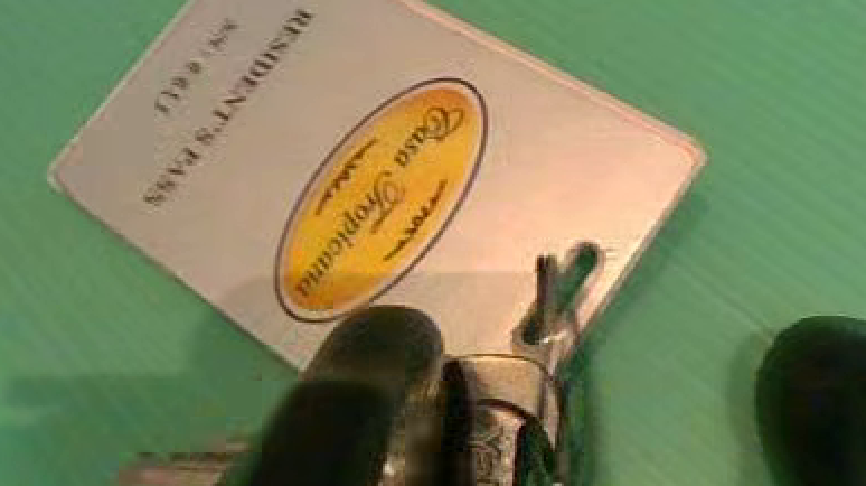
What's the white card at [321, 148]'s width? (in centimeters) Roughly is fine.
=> 5 centimeters
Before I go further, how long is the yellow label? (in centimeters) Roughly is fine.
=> 4 centimeters or so.
